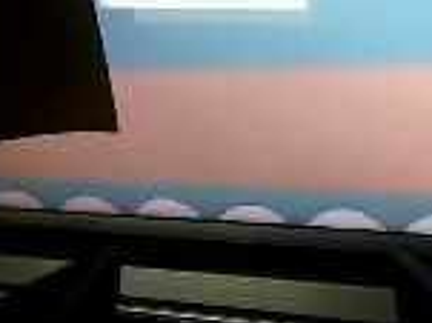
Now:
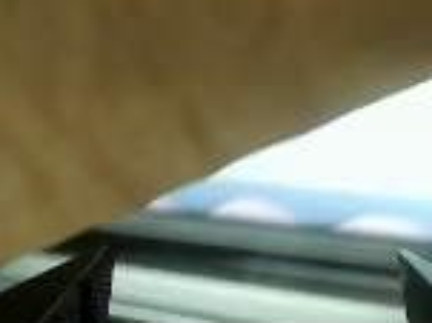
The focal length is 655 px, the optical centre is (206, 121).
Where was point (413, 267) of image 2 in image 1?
on the gripper
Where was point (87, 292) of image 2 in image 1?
on the gripper
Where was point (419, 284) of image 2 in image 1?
on the gripper
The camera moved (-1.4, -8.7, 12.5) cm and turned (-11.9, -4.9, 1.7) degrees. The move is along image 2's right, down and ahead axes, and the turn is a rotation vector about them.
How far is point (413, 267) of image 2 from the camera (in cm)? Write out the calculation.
Same point in image 1: it moves with the camera, so can't triangulate
Depth ~ 15.0 cm
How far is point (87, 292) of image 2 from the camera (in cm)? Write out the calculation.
Same point in image 1: it moves with the camera, so can't triangulate
Depth ~ 14.5 cm
